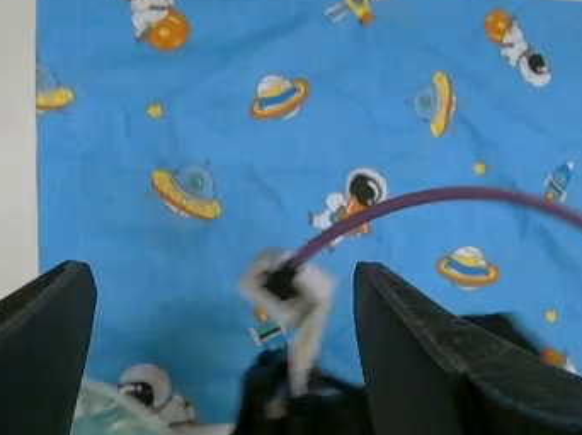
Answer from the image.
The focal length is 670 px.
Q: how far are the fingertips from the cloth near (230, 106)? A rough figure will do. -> Roughly 38 cm.
